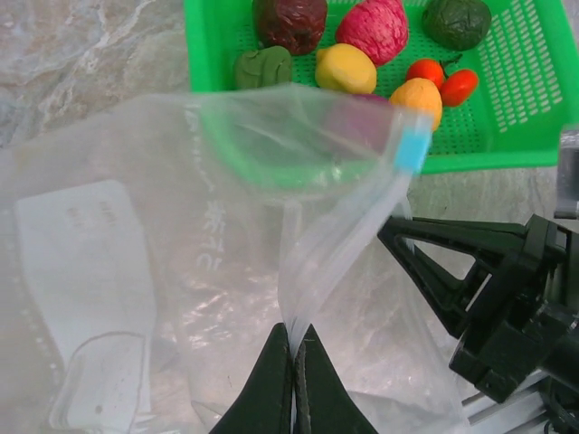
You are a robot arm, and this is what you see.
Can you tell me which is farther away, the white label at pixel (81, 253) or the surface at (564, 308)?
The white label at pixel (81, 253)
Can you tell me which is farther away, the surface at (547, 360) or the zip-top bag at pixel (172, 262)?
The zip-top bag at pixel (172, 262)
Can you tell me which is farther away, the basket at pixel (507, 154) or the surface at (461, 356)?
The basket at pixel (507, 154)
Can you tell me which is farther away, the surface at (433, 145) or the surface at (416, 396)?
The surface at (433, 145)
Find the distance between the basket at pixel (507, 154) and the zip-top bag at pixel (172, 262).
Roughly 31.8 cm
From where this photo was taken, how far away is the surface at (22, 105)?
Roughly 33.4 cm
